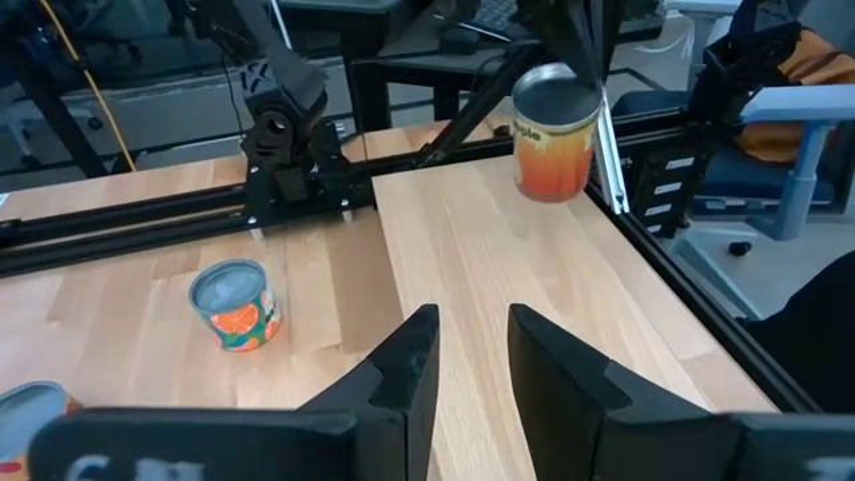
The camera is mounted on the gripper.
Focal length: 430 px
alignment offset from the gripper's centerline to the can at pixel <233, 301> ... left by 0.180 metres; down by 0.115 metres
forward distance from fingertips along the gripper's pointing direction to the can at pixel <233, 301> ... 0.232 metres
